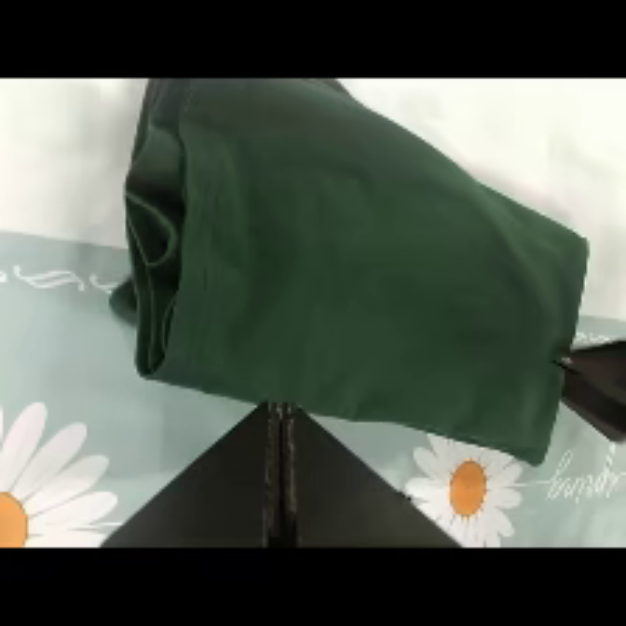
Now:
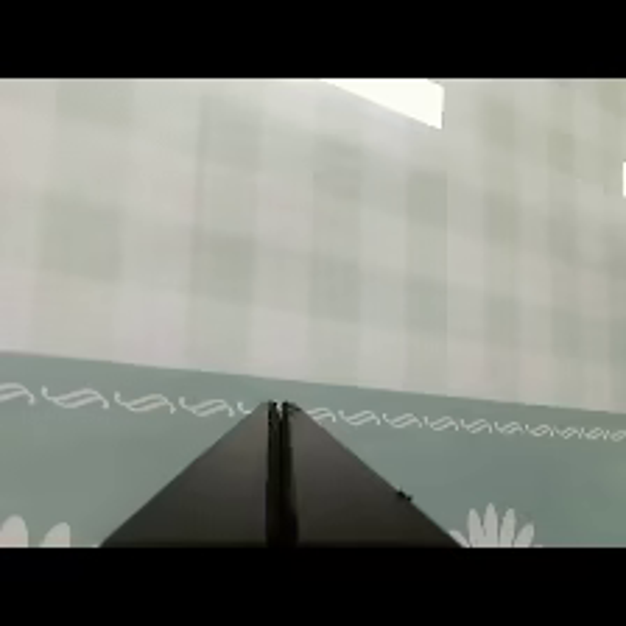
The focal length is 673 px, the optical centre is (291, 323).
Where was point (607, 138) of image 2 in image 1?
out of view
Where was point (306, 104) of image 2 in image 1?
out of view
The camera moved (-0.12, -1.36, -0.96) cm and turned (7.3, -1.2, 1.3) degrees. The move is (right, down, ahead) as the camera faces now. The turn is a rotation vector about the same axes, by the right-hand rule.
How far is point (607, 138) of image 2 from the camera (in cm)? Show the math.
Same point in image 1: out of view, so can't triangulate
Depth by eye ≈ 60.1 cm
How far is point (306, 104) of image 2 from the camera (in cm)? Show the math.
Same point in image 1: out of view, so can't triangulate
Depth by eye ≈ 41.4 cm
